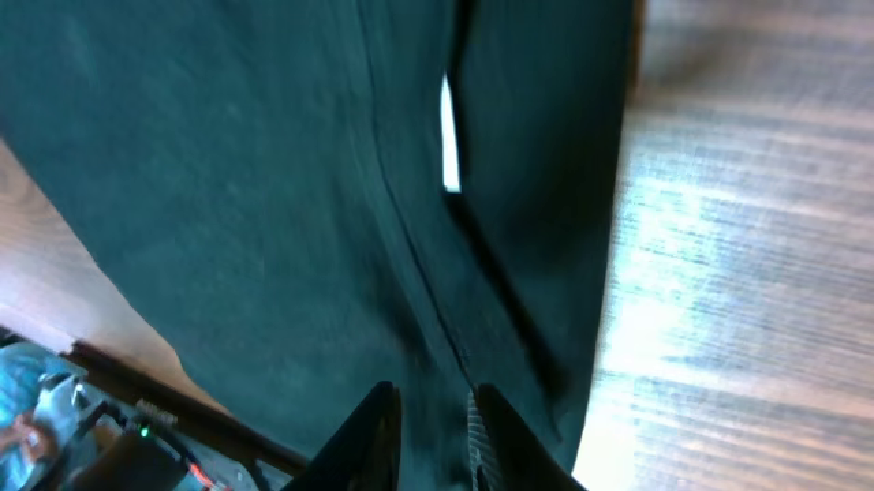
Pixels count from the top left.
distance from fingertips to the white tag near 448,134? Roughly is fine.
3 in
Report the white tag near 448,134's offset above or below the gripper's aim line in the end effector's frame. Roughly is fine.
2 in up
